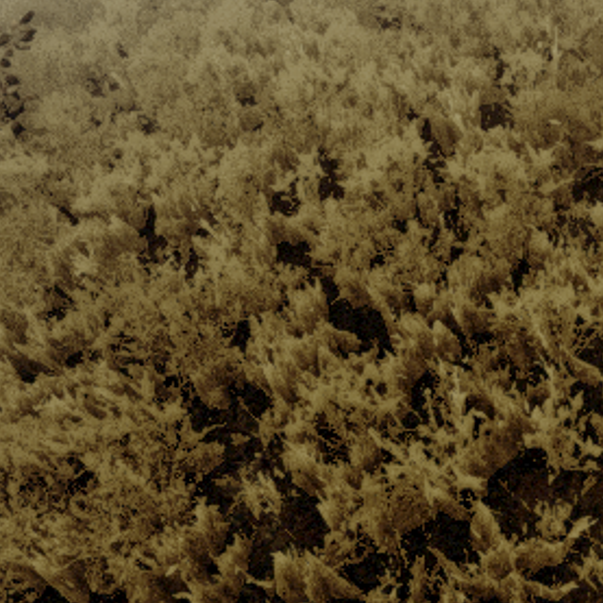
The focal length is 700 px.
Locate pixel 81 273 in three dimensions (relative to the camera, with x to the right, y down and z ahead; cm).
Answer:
(-157, -27, 544)

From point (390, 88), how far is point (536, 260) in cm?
221

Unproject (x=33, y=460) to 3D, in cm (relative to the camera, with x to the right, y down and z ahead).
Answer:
(-129, 73, 391)

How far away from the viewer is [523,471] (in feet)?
11.5

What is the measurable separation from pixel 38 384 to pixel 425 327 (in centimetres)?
237

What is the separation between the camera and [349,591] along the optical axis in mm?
3403

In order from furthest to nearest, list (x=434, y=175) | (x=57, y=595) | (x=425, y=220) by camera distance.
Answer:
(x=434, y=175)
(x=425, y=220)
(x=57, y=595)

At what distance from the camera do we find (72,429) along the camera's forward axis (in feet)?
11.9

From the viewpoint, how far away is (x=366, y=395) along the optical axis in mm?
3601

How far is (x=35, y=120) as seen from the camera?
22.5ft

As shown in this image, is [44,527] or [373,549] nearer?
[373,549]

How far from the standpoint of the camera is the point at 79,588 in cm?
391

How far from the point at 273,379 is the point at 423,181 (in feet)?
6.27

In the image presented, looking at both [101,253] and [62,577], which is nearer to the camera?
[62,577]

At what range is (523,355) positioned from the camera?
12.2 ft

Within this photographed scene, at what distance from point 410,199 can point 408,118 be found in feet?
4.07

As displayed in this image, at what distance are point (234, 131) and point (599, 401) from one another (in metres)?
3.57

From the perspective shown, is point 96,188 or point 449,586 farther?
point 96,188

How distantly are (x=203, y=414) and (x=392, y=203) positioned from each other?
70.2 inches

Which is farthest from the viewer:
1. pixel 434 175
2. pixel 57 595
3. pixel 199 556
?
pixel 434 175

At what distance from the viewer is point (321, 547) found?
3.65m

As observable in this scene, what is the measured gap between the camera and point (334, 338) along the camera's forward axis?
436 cm

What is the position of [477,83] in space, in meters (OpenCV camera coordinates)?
(1.42, -1.75, 5.25)
